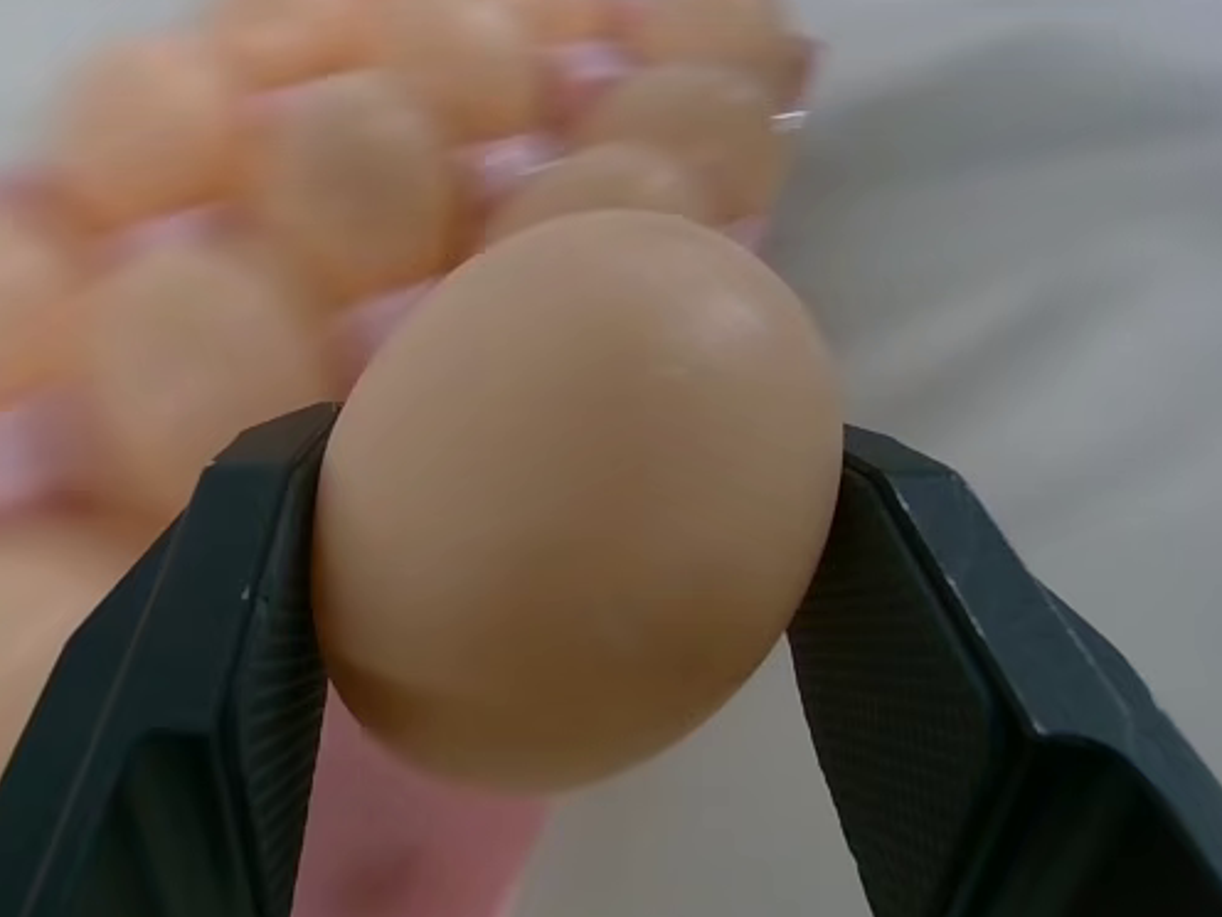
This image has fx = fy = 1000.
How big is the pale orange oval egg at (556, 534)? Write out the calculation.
Real size ≈ 5.0 cm
Opposite edges: (437, 774), (709, 229)
Size in the image = √((709 - 437)² + (774 - 229)²) = 609 px
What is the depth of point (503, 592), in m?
0.07
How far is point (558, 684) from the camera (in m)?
0.07
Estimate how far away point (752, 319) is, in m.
0.08
